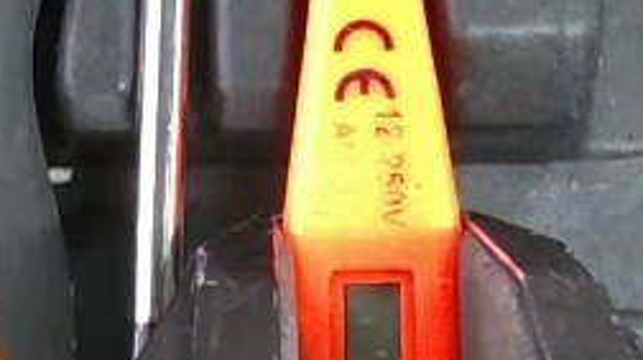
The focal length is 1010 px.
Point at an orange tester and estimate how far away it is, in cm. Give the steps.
Position in the image: (371, 246)
Edges: (283, 204), (456, 198)
Apparent size = sqrt((456 - 283)**2 + (204 - 198)**2) = 173 px
Physical size ~ 1.6 cm
Distance = focal length * physical size / apparent size = 1010 * 1.6 / 173 = 9.3 cm
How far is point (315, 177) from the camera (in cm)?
9.4
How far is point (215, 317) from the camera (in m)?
0.08
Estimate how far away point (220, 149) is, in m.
0.11
